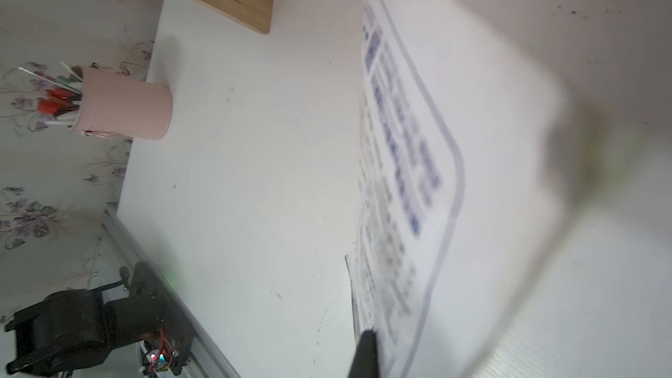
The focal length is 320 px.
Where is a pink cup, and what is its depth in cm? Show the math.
Location: (126, 106)
Edge pixels: (119, 134), (130, 78)
Apparent span = √((130 - 119)² + (134 - 78)²) = 57 px
Physical span ≈ 8.4 cm
Depth = focal length × physical span / apparent span = 320 × 8.4 / 57 = 47.2 cm
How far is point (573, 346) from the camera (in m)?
0.21
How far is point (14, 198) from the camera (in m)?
0.57
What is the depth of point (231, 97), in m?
0.44
